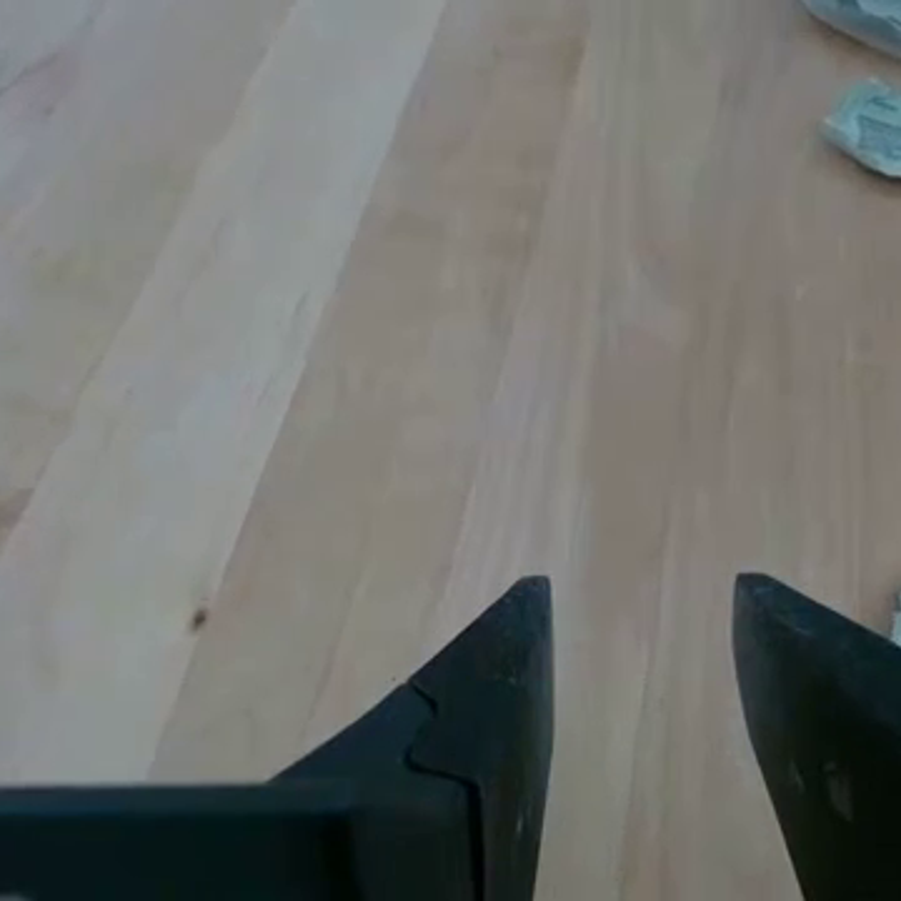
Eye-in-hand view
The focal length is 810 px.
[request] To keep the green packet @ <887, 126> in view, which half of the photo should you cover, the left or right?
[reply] left
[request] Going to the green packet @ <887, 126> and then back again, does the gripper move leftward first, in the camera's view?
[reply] no
